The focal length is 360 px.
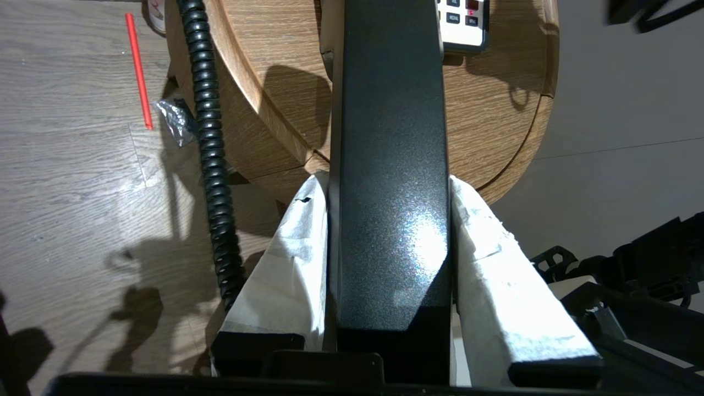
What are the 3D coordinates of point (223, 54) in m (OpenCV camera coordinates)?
(-0.090, -0.104, 0.250)

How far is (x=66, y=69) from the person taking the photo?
749 millimetres

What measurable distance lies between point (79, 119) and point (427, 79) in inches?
35.07

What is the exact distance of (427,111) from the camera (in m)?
0.108

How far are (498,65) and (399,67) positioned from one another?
12.39 inches

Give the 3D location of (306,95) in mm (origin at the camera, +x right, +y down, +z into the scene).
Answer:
(-37, -85, 287)

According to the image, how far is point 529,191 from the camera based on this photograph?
3.232 ft

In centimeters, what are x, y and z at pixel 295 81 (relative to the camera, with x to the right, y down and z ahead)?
(-4.5, -9.5, 28.1)

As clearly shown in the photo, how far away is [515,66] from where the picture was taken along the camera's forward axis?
386 mm

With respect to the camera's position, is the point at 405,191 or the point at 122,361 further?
the point at 122,361

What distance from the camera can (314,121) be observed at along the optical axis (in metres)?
0.292

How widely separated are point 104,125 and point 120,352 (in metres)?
0.495

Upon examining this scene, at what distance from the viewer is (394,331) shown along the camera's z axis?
8.5 cm

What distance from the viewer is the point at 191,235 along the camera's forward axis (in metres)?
0.845

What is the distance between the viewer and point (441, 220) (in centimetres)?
9.7

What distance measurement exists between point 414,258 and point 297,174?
8.50 inches

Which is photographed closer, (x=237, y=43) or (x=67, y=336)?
(x=237, y=43)

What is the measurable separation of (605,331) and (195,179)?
829mm

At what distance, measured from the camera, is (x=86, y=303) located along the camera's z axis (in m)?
0.740

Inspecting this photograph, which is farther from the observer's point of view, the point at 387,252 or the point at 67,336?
the point at 67,336

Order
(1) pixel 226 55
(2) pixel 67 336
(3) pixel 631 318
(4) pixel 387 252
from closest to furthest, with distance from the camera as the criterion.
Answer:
(4) pixel 387 252
(1) pixel 226 55
(3) pixel 631 318
(2) pixel 67 336

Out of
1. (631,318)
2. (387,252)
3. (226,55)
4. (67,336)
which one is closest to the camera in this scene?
(387,252)

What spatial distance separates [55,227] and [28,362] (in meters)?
0.262
